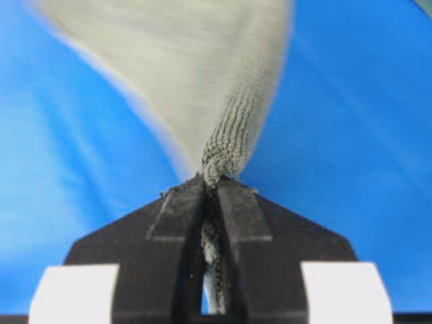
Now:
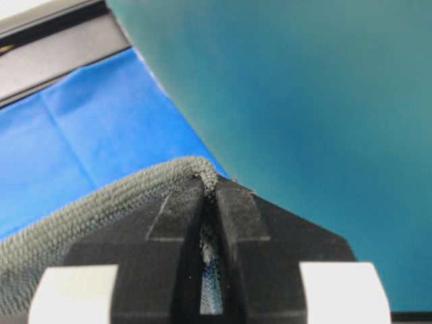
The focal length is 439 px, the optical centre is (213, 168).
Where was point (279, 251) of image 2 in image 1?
on the gripper
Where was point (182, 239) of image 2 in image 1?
on the gripper
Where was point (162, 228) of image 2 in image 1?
on the gripper
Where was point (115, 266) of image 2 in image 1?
on the gripper
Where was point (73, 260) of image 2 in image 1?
on the gripper
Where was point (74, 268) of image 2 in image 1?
on the gripper
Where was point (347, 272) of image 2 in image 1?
on the gripper
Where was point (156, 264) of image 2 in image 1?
on the gripper
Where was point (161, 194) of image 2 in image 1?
moved
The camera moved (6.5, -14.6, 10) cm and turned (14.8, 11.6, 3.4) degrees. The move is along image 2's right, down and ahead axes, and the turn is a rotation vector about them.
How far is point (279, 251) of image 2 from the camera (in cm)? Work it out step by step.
In image 1: it moves with the camera, so can't triangulate
Depth by eye ≈ 8.2 cm
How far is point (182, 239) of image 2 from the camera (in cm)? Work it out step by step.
In image 1: it moves with the camera, so can't triangulate
Depth by eye ≈ 9.2 cm
